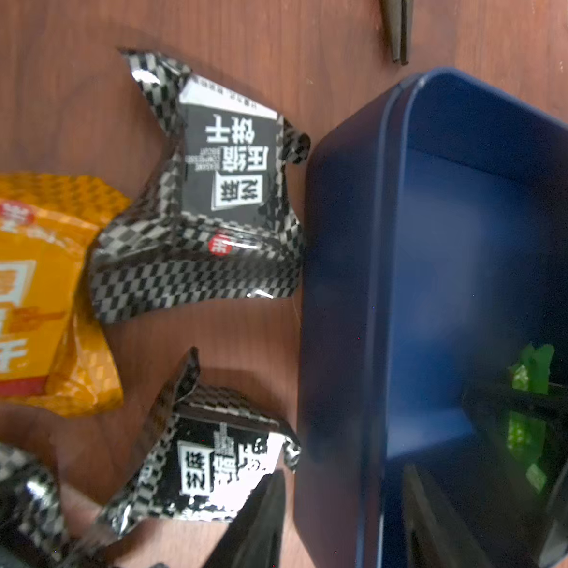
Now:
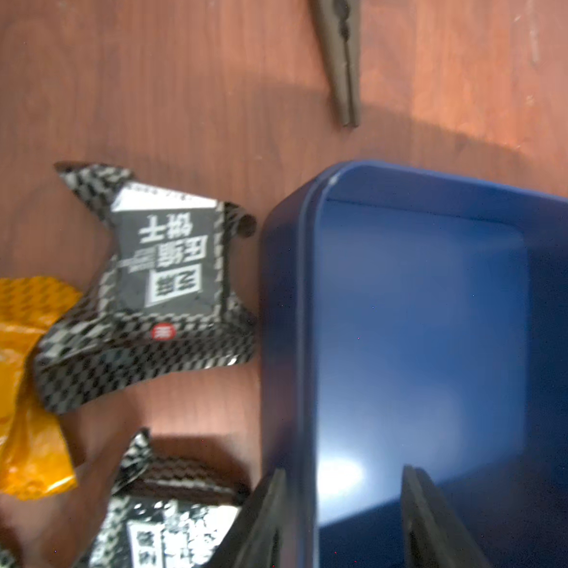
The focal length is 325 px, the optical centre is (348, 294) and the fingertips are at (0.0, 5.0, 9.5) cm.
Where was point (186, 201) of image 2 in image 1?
[250, 107]
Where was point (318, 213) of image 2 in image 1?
[406, 116]
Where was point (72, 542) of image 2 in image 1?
[110, 468]
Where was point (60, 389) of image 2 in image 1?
[111, 295]
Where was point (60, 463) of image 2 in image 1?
[108, 376]
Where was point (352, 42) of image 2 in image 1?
out of view
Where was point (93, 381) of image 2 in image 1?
[143, 293]
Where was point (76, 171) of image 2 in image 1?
[140, 55]
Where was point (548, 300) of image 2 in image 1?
out of view
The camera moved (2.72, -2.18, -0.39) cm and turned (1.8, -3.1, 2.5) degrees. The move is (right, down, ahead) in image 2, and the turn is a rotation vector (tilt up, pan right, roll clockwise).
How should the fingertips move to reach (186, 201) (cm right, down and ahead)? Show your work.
In image 1: (250, 107)
Lens distortion: small
Without the rotation = (250, 107) rotated by (-1.8, 3.1, -2.5) degrees = (263, 127)
Shift in x = 263 - 186 = 77 px
Pixels from centre = 263 - 348 = -85 px
Depth = (focal length * move right - pixels from centre * move ahead) / shift = (325 * 2.72 - (-85) * (-0.39)) / 77 = (884 - 33.15) / 77 = 850.85 / 77 = 11.1 cm
Right of the camera ≈ -5.5 cm
Down from the camera ≈ -3.0 cm
Offset = (right, down, depth) - fingertips = (-5.5, -3.0, 11.1) - (0.0, 5.0, 9.5) = (-5.5, -8.0, 1.6) cm
Between the fingers? no
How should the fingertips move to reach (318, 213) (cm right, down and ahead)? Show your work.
In image 1: (406, 116)
Lens distortion: small
Without the rotation = (406, 116) rotated by (-1.8, 3.1, -2.5) degrees = (416, 125)
Shift in x = 416 - 318 = 98 px
Pixels from centre = 416 - 348 = 68 px
Depth = (focal length * move right - pixels from centre * move ahead) / shift = (325 * 2.72 - 68 * (-0.39)) / 98 = (884 - (-26.52)) / 98 = 910.52 / 98 = 9.3 cm
Right of the camera = (x - centre x) * depth / focal length = (318 - 348) * 9.3 / 325 = -0.9 cm
Down from the camera = (y - centre y) * depth / focal length = (213 - 294) * 9.3 / 325 = -2.3 cm
Offset = (right, down, depth) - fingertips = (-0.9, -2.3, 9.3) - (0.0, 5.0, 9.5) = (-0.9, -7.3, -0.2) cm
Between the fingers? no
